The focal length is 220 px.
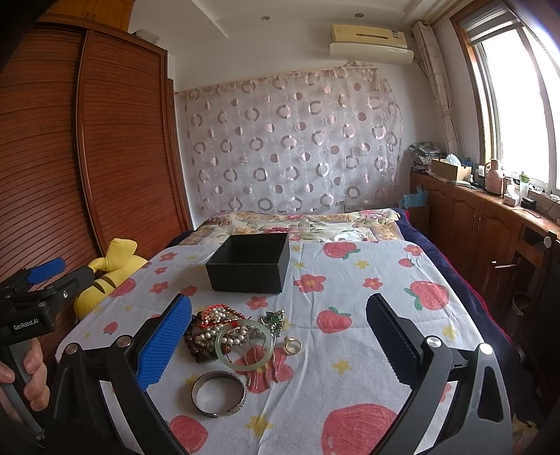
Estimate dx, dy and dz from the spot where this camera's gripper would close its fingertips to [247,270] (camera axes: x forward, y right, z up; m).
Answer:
(0.214, -0.052, -0.019)

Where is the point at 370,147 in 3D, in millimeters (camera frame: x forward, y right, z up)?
(1909, 921, 889)

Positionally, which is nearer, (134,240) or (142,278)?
(142,278)

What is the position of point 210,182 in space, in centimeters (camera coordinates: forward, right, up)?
(229.0, -77.3, 60.2)

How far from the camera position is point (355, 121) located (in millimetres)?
1837

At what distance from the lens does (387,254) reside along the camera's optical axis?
1.392 feet

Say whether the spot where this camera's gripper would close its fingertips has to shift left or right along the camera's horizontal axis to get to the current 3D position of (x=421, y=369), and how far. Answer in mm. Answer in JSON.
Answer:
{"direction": "right", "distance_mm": 49}

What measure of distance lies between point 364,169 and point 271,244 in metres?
1.926

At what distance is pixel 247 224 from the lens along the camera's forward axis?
1459 mm

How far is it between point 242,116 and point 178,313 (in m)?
2.293

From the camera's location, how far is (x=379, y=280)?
1.142 ft

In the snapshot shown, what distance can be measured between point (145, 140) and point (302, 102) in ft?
5.005

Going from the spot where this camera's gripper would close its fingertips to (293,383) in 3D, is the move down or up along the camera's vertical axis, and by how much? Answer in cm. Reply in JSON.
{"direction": "down", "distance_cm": 12.5}

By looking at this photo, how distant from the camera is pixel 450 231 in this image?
1.303m

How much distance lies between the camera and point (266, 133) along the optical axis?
2016 millimetres

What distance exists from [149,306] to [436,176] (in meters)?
2.092

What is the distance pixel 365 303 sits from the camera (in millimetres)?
299

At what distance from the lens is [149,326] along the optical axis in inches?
2.96

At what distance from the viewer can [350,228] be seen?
1.285 metres

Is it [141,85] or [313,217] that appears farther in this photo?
[313,217]

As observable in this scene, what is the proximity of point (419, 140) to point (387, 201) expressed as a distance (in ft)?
2.632

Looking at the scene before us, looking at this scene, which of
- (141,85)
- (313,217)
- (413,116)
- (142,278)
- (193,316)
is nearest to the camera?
(193,316)

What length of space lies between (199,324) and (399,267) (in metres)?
0.363

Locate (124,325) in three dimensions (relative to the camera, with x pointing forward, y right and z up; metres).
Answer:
(0.285, -0.274, -0.158)

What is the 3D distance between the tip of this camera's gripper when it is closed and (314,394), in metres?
0.143

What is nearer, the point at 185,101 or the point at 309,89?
the point at 309,89

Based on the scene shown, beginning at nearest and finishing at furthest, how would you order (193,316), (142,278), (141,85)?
(193,316)
(142,278)
(141,85)
